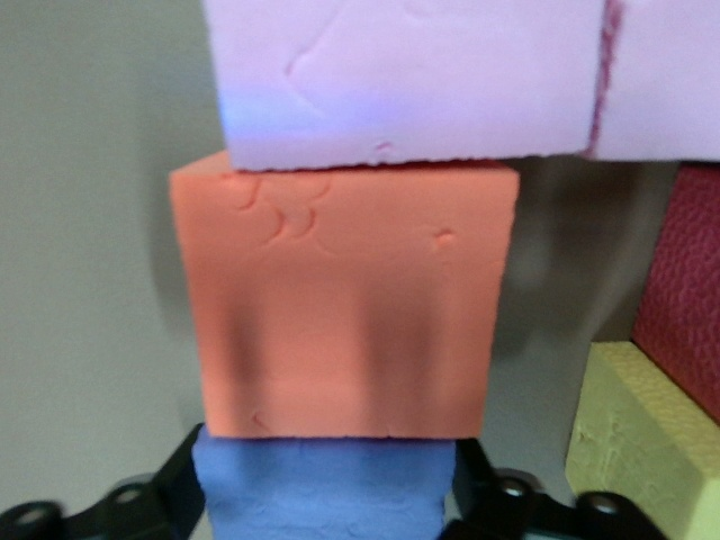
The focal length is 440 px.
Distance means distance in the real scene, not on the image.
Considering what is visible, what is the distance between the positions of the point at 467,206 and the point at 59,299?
0.151m

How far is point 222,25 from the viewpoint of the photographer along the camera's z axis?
0.065 m

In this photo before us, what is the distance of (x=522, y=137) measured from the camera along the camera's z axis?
0.070 m

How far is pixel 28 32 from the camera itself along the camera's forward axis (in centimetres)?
12.0

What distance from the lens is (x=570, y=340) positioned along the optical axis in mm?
157

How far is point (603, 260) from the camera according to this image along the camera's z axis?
14.4 centimetres

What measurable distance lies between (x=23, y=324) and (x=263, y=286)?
5.20 inches

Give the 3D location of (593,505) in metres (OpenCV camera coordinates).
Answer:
(0.052, 0.053, 0.097)

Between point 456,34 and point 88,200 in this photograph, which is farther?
point 88,200

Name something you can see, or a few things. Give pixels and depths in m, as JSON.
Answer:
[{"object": "dark red block", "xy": [686, 287], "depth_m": 0.125}, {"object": "purple block", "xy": [326, 495], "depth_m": 0.111}, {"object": "pink block", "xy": [405, 80], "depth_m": 0.067}, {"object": "red-orange block", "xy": [343, 299], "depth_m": 0.084}, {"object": "yellow block", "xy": [641, 444], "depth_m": 0.124}]

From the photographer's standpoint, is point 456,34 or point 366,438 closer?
point 456,34

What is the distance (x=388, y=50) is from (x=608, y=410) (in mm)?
135

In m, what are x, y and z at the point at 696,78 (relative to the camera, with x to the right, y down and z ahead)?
(0.052, -0.030, 0.068)

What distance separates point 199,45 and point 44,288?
0.334ft

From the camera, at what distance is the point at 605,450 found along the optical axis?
145 millimetres

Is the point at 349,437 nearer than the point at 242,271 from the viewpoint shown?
No

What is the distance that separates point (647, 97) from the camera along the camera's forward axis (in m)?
0.069

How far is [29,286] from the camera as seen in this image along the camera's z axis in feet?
0.502
